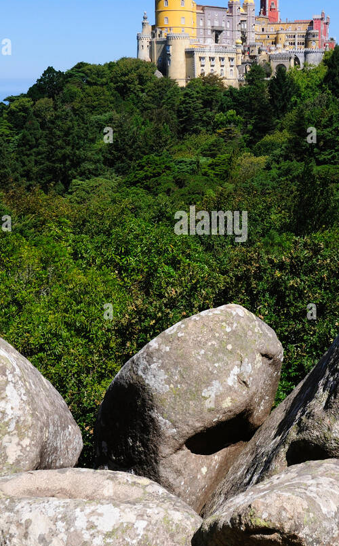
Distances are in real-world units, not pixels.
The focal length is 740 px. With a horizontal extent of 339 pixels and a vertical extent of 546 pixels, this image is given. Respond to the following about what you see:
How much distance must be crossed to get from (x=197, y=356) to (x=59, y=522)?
3.18 meters

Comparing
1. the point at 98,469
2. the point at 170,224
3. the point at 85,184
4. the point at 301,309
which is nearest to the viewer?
the point at 98,469

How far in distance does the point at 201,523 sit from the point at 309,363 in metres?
9.70

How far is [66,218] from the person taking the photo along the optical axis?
46.1 m

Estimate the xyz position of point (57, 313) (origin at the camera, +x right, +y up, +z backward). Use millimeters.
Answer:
(-3899, -1388, -26253)

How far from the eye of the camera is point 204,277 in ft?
68.4

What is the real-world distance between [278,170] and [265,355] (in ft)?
171

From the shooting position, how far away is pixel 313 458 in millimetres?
7686

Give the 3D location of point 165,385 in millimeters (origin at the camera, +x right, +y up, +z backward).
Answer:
(-52, -1397, -9303)

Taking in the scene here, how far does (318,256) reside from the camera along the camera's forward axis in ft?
62.4

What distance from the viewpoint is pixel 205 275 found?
21155mm

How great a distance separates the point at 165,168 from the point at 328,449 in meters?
60.9

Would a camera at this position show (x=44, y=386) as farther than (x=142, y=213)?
No

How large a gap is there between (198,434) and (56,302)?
1885 centimetres

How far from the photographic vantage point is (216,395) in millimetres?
9418

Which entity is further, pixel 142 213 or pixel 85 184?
pixel 85 184

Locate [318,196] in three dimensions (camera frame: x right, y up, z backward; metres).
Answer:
(7.39, 3.79, -36.41)

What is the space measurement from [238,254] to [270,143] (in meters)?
58.3

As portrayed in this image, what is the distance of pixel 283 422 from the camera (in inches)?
343

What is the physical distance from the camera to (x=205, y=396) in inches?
367

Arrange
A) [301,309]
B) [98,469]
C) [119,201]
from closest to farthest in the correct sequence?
1. [98,469]
2. [301,309]
3. [119,201]

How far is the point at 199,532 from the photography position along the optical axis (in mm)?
6373
